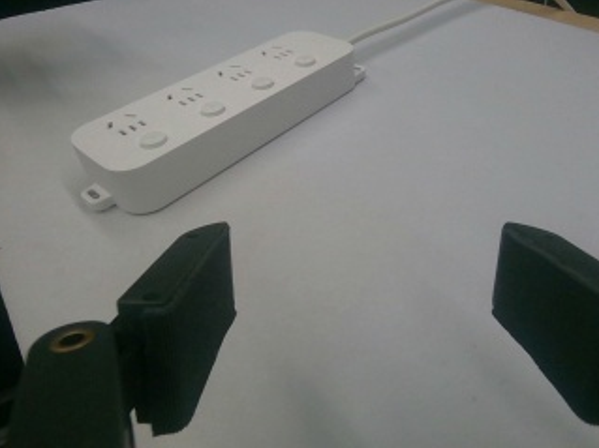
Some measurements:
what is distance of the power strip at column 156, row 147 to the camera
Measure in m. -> 0.223 m
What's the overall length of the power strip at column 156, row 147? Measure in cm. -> 19.4 cm
